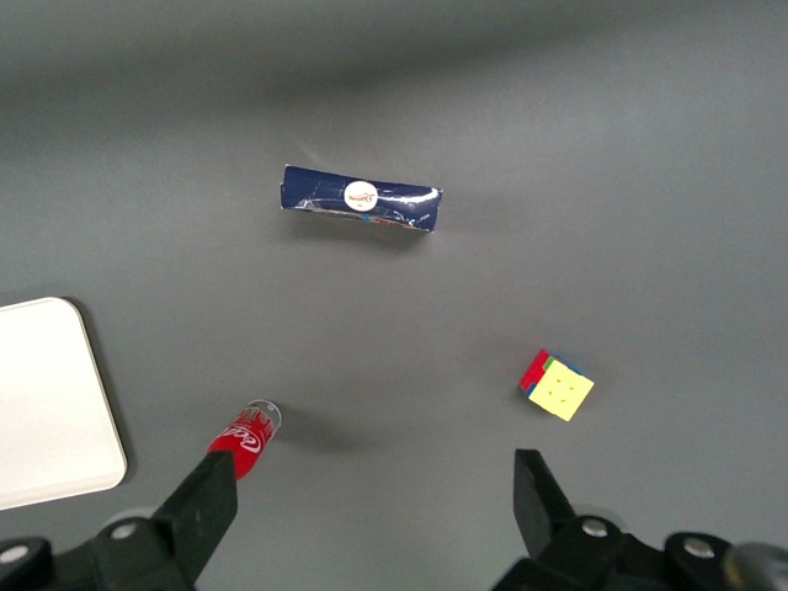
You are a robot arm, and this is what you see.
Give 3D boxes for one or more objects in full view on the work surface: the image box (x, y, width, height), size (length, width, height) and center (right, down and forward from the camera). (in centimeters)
colorful puzzle cube: [520, 350, 73, 71], [6.6, 5.8, 5.8], [19.2, 10.4, 57.6] cm

